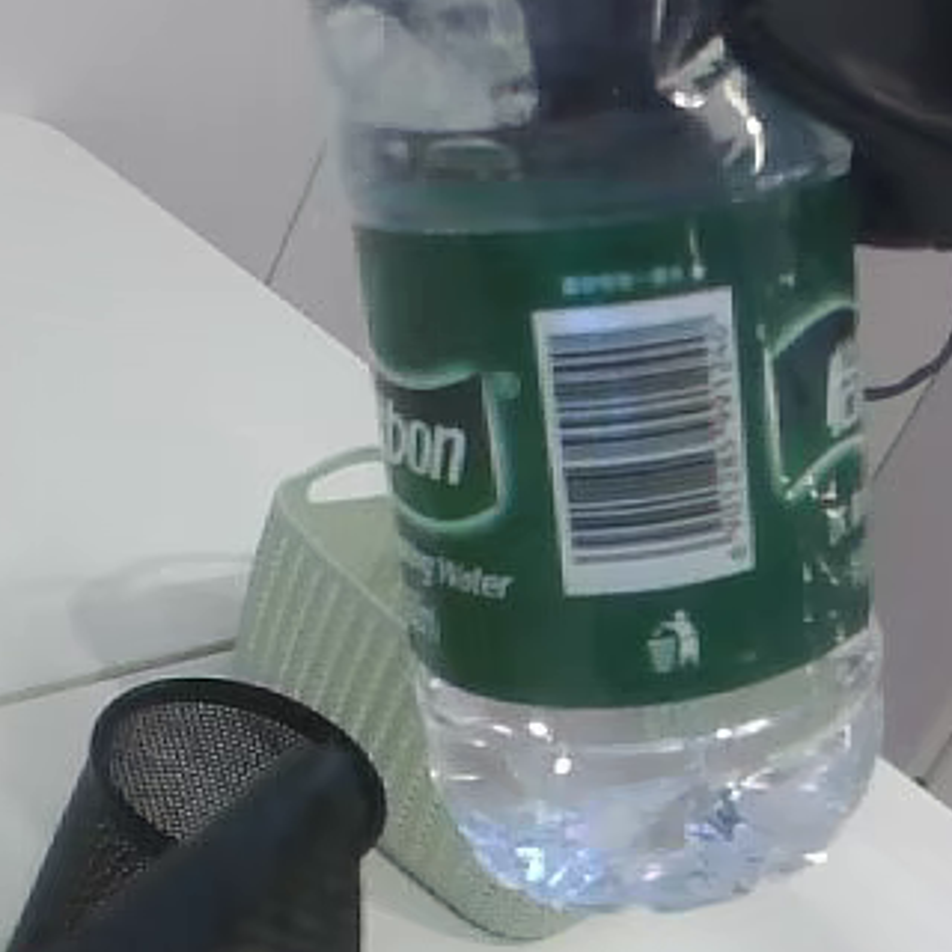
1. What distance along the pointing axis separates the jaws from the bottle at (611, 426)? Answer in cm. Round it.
About 5 cm
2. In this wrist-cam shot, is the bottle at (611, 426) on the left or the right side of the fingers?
Left
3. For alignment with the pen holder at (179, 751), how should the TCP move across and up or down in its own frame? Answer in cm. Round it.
Left by 15 cm; down by 15 cm
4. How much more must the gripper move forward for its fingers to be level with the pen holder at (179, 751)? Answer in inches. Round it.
About 10 in
